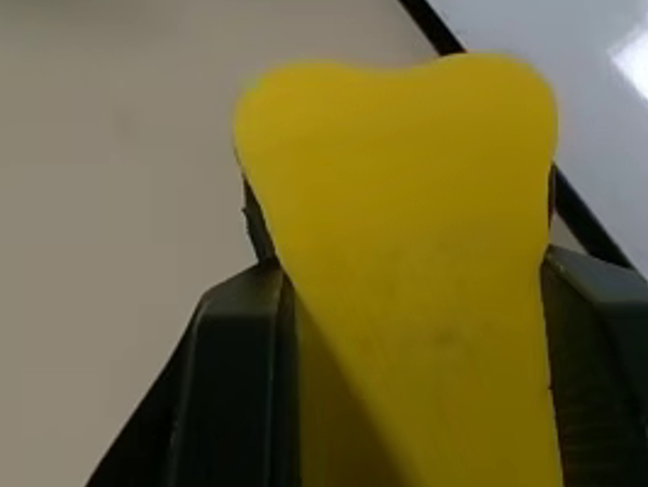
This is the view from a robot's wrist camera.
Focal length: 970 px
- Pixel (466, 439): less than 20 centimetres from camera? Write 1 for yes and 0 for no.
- 1
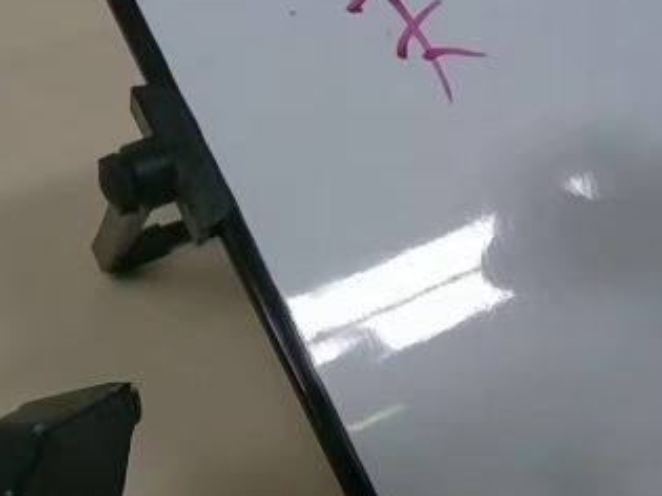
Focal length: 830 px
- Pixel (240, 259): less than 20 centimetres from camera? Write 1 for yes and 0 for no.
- 1
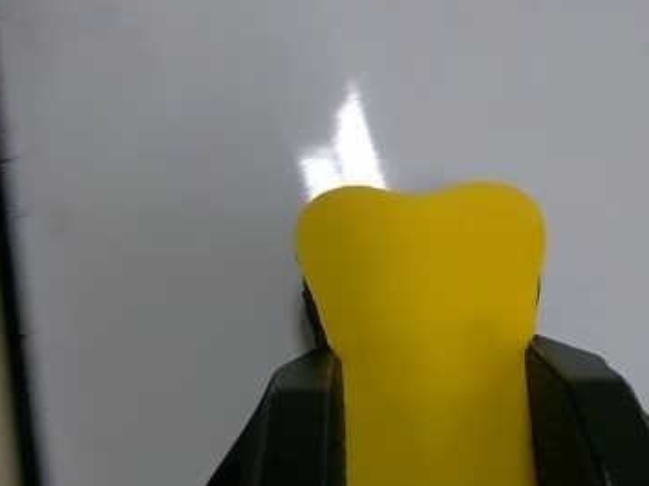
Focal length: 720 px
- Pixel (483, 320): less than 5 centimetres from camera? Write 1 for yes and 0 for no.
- 0
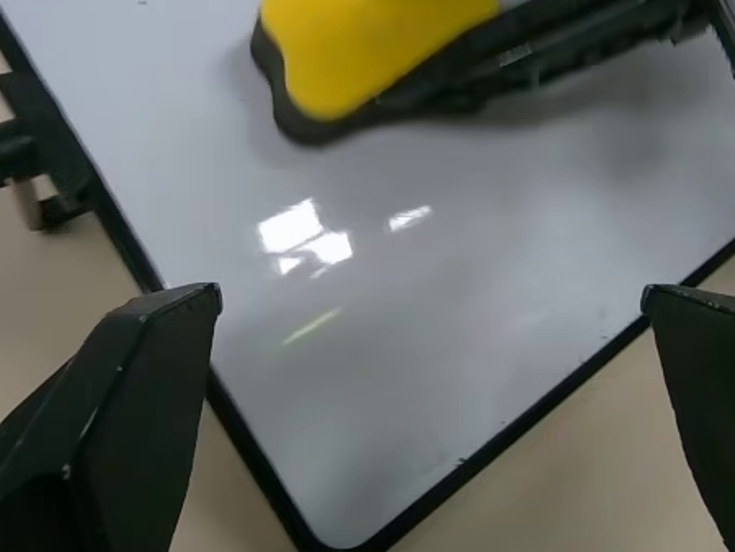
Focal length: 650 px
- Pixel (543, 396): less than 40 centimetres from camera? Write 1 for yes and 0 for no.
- 1
